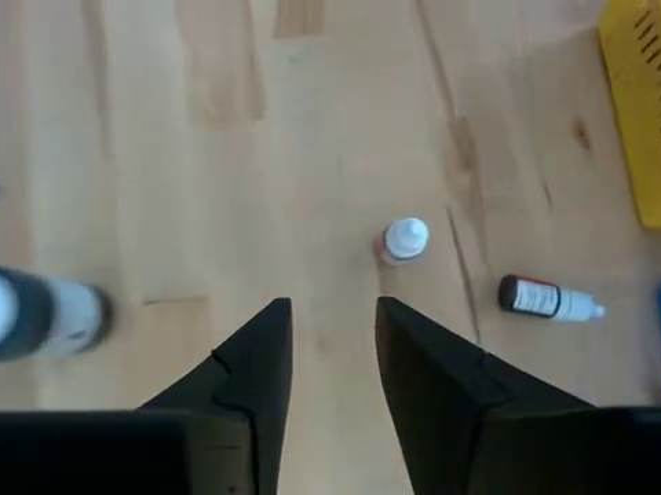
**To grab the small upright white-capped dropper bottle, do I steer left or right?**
right

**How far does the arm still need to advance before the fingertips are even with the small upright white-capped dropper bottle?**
approx. 3.6 in

